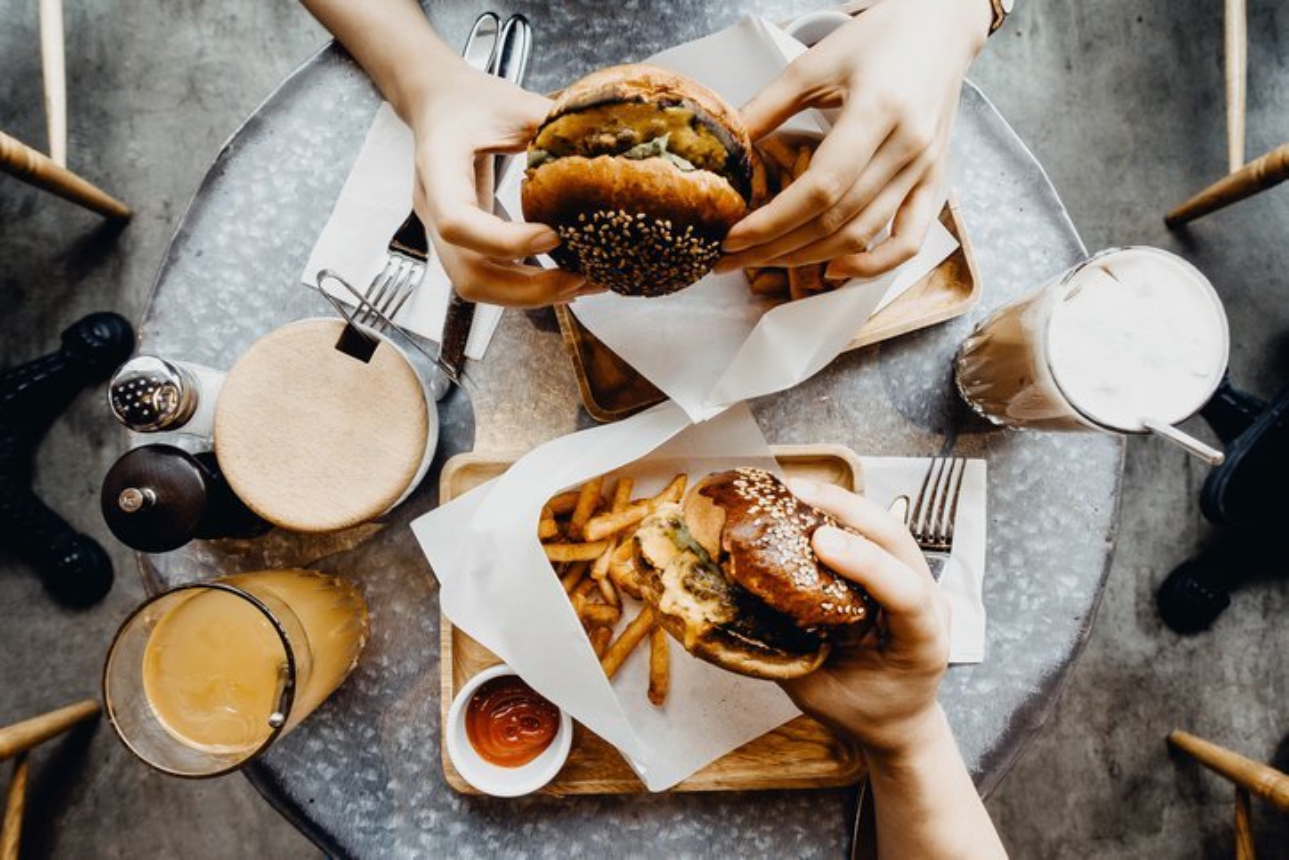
Prompt: Is the glass of milkshake near x=1101, y=351's width under 4 cm? Yes or no?
Response: No.

Prompt: Is the white paper liner near x=545, y=616's width under 30 cm? Yes or no?
Response: Yes.

Prompt: Is the glass tumbler near x=230, y=666's width under 20 cm? Yes or no?
Response: Yes.

Prompt: Is the wooden container near x=597, y=755's width under 60 cm? Yes or no?
Response: Yes.

Prompt: Give me the longest visible dimension of the glass tumbler near x=230, y=666. Round it.
Response: 14 cm.

Prompt: What is the true length of the knife near x=508, y=70, not its size in pixels? Round it.
Response: 21 cm.

